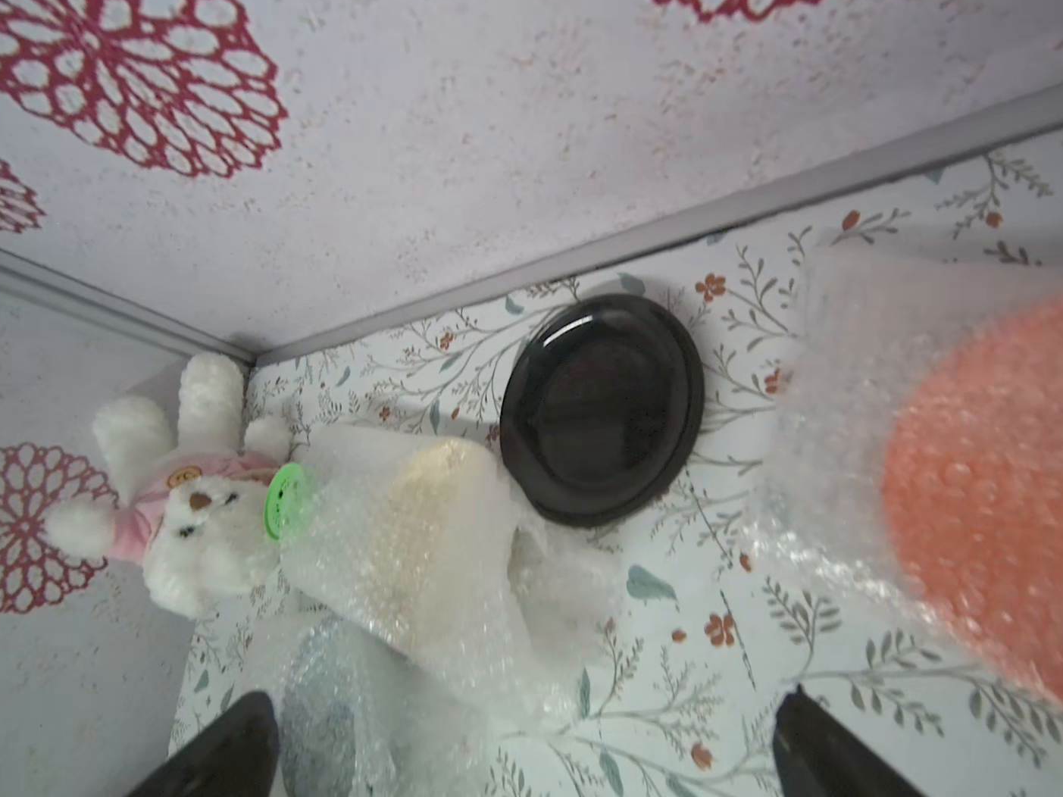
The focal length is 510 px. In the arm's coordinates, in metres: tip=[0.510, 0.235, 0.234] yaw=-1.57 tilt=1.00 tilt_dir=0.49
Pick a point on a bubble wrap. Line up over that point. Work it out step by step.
Bubble wrap: pixel (1011, 472)
Spot straight below the gripper: (780, 681)
Gap right in the image ≈ 0.105 m
Gap up in the image ≈ 0.076 m
Image right, in the arm's axes = (cos(yaw), sin(yaw)) = (cos(-1.57), sin(-1.57)) = (0.001, -1.000)
Image up, in the arm's axes = (-sin(yaw), cos(yaw)) = (1.000, 0.001)
Move = gap right × image right + gap up × image up = 0.105 × (0.001, -1.000) + 0.076 × (1.000, 0.001) = (0.076, -0.105) m
Target = tip + move = (0.510, 0.235) + (0.076, -0.105) = (0.586, 0.130) m
Distance to move = √(0.076² + (-0.105)²) = 0.130 m
Already lined up (within 0.02 m)? 0.130 ≥ 0.02, so no
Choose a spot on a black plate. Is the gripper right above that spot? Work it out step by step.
Black plate: pixel (606, 386)
Spot straight below the gripper: (780, 681)
Gap right in the image ≈ -0.081 m
Gap up in the image ≈ 0.173 m
Image right, in the arm's axes = (cos(yaw), sin(yaw)) = (cos(-1.57), sin(-1.57)) = (0.001, -1.000)
Image up, in the arm's axes = (-sin(yaw), cos(yaw)) = (1.000, 0.001)
Move = gap right × image right + gap up × image up = -0.081 × (0.001, -1.000) + 0.173 × (1.000, 0.001) = (0.173, 0.081) m
Target = tip + move = (0.510, 0.235) + (0.173, 0.081) = (0.683, 0.316) m
Distance to move = √(0.173² + 0.081²) = 0.191 m
Lined up (within 0.02 m)? 0.191 ≥ 0.02, so no
